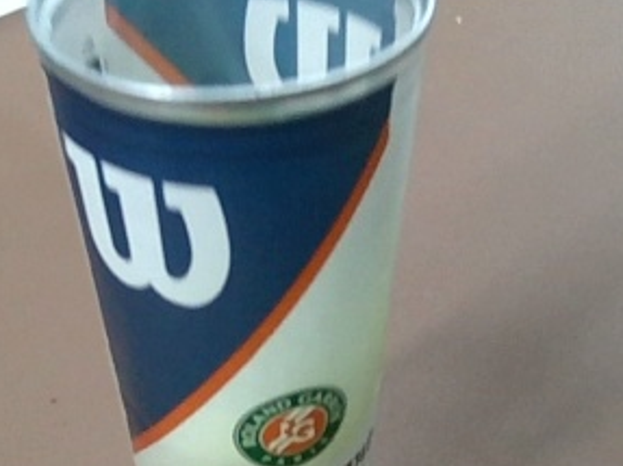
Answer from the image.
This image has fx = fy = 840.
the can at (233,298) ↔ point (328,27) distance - 69 millimetres.
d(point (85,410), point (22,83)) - 272 millimetres.
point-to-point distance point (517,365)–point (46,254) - 231 millimetres.
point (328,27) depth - 196 millimetres.
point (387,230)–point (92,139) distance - 64 millimetres.
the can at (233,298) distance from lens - 166 millimetres.
